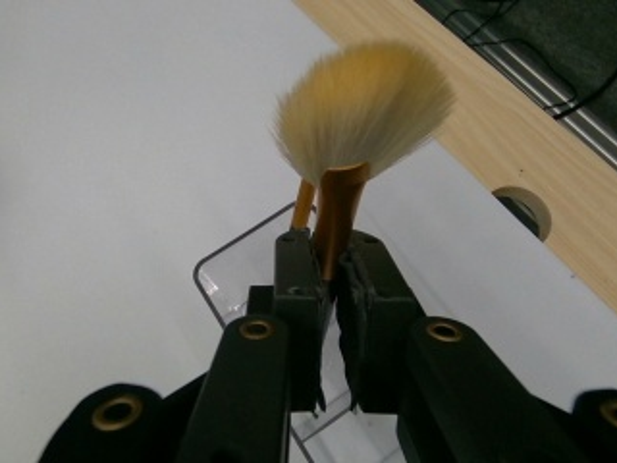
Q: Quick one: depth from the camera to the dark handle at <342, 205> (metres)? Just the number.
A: 0.086
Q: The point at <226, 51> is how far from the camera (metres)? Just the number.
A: 0.346
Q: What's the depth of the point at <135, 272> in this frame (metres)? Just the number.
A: 0.282
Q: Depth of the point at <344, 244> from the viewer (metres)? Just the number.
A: 0.094
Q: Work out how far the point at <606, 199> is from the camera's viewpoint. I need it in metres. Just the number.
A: 0.327
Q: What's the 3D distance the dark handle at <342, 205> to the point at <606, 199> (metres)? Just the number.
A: 0.324
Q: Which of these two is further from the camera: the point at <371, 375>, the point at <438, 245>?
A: point at <438, 245>
